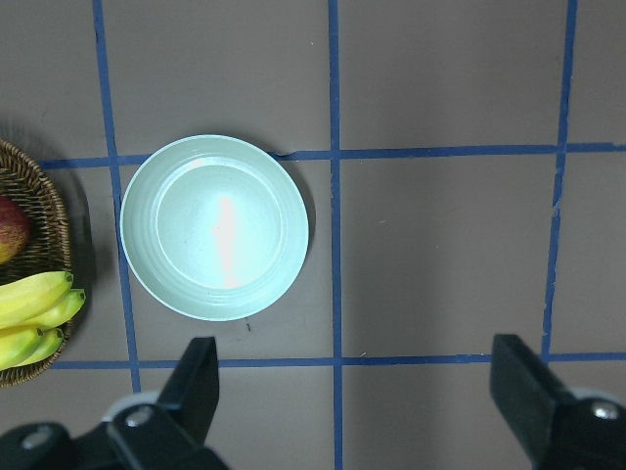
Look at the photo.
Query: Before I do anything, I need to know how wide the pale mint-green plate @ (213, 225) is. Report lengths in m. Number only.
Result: 0.196
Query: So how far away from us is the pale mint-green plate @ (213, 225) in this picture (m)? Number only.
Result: 0.495
